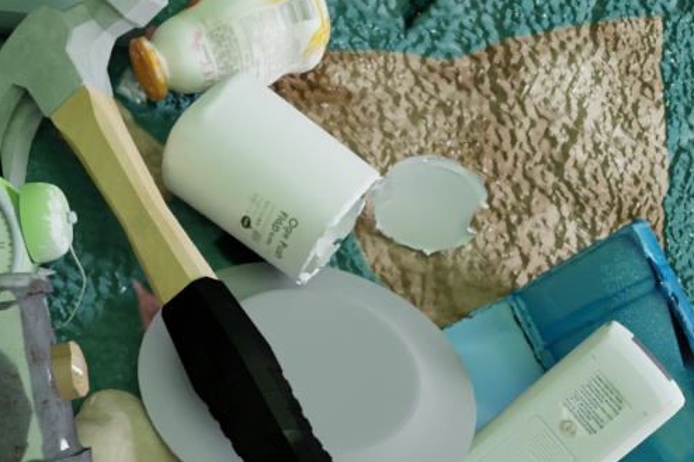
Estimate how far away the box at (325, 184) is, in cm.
70.1
